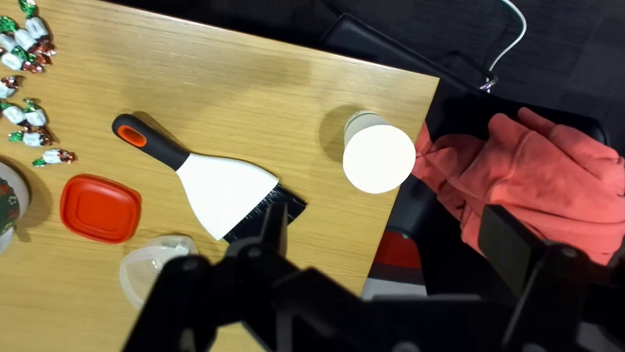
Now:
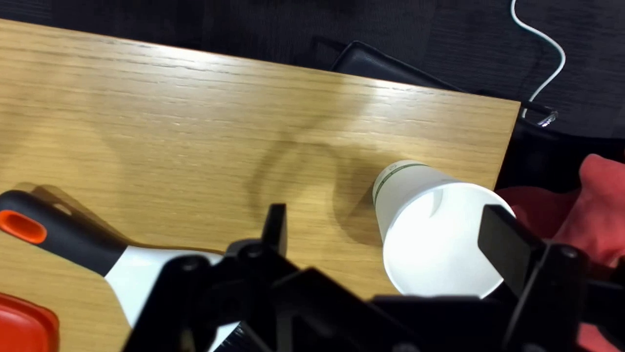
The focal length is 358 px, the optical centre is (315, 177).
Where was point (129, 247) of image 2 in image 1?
[191, 154]
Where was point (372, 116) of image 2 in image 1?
[346, 81]
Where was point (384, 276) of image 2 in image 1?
[348, 183]
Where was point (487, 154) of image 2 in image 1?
[416, 109]
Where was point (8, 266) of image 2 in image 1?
[111, 162]
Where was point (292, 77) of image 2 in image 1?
[298, 53]
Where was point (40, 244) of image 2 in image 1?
[141, 148]
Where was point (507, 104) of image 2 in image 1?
[432, 79]
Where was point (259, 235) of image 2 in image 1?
[271, 152]
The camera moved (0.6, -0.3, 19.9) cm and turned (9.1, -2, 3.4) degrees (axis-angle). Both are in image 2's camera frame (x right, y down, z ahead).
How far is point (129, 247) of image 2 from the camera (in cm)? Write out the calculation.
Same point in image 1: (191, 154)
Lens distortion: small
Without the rotation = (191, 154) rotated by (-9.1, 2, -3.4) degrees = (205, 218)
Shift in x = 205 - 129 = 76 px
Pixels from centre = 205 - 315 = -110 px
Depth = (focal length * move right - pixels from centre * move ahead) / shift = (358 * 0.6 - (-110) * 19.9) / 76 = (214.8 - (-2189)) / 76 = 2403.8 / 76 = 31.6 cm
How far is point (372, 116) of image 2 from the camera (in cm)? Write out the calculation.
Same point in image 1: (346, 81)
Lens distortion: small
Without the rotation = (346, 81) rotated by (-9.1, 2, -3.4) degrees = (354, 138)
Shift in y = 138 - 116 = 22 px
Pixels from centre = 138 - 177 = -39 px
Depth = (focal length * move down - pixels from centre * move ahead) / shift = (358 * (-0.3) - (-39) * 19.9) / 22 = (-107.4 - (-776.1)) / 22 = 668.7 / 22 = 30.4 cm
